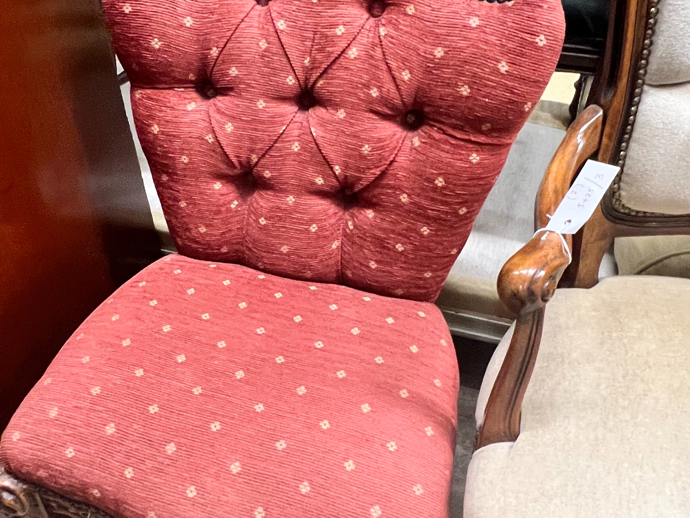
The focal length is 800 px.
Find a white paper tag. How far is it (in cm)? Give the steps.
Pixel: (582, 196)
Endpoints: (557, 230), (608, 162)
Apparent size = sqrt((608 - 557)**2 + (230 - 162)**2) = 85 px
Physical size ~ 9.7 cm
Distance = focal length * physical size / apparent size = 800 * 9.7 / 85 = 91.3 cm
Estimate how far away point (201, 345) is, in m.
1.032
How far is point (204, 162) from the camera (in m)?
1.097
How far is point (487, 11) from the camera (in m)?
0.916
